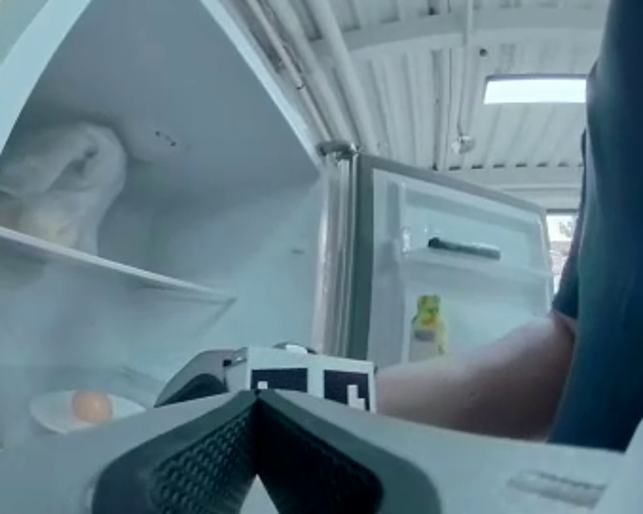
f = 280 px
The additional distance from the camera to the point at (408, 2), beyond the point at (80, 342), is 101 centimeters.
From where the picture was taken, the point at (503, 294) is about 48 centimeters away.
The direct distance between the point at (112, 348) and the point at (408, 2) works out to 228 centimeters.
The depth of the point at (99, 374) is 48 centimeters.
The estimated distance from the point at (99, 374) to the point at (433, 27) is 227 centimeters.
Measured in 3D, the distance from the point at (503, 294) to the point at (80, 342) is 81 centimeters.
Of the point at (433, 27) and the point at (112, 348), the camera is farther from the point at (433, 27).
